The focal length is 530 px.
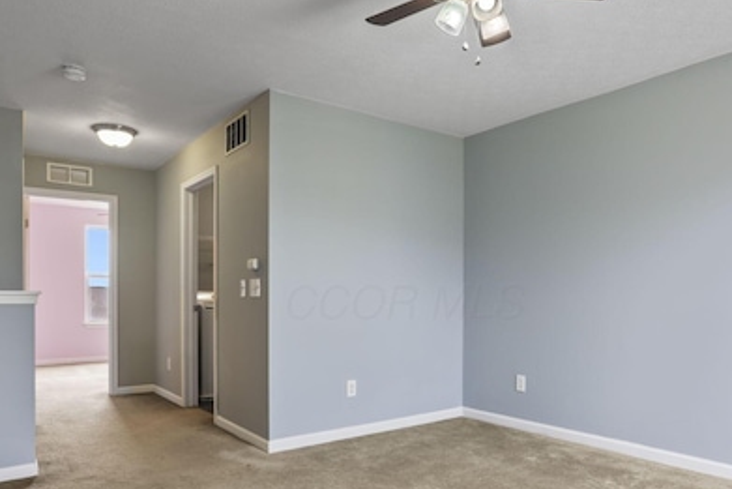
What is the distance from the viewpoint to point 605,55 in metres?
3.18

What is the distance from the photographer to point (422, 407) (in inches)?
172

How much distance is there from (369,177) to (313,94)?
2.43 feet

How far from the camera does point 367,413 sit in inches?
160

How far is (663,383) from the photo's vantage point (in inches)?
126

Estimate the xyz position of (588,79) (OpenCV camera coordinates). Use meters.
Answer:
(1.47, -1.07, 3.54)

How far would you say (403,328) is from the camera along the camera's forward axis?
170 inches

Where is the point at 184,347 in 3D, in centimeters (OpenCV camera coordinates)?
(-179, 105, 538)

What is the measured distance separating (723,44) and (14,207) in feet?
16.2

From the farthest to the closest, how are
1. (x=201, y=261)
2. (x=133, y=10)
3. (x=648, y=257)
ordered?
(x=201, y=261), (x=648, y=257), (x=133, y=10)

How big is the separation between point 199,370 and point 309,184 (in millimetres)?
2580

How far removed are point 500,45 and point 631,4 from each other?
71 cm

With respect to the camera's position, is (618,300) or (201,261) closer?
(618,300)

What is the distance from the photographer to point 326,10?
2.82 metres

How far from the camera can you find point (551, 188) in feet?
13.3

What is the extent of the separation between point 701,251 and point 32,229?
8.80 meters

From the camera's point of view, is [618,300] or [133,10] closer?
[133,10]

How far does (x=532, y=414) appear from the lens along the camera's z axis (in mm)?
3983

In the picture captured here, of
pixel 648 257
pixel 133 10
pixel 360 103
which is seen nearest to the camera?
pixel 133 10

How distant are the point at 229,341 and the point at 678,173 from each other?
11.2ft

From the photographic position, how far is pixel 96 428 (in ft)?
14.4

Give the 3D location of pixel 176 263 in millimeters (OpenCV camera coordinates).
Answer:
(-1901, 219, 5608)
